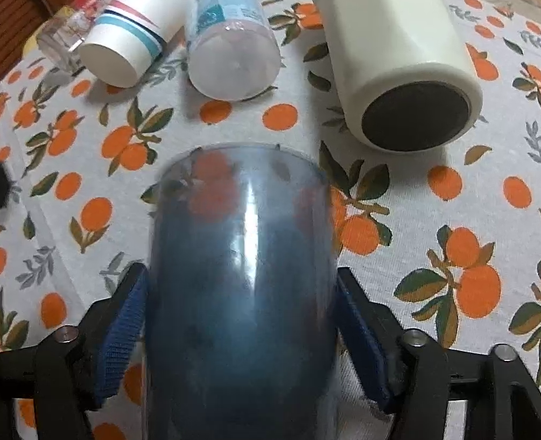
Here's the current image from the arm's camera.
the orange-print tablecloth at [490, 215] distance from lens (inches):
5.7
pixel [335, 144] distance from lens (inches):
6.8
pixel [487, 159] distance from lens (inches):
6.2
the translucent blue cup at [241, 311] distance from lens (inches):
3.0
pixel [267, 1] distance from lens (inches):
9.7
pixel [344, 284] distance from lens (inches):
3.9
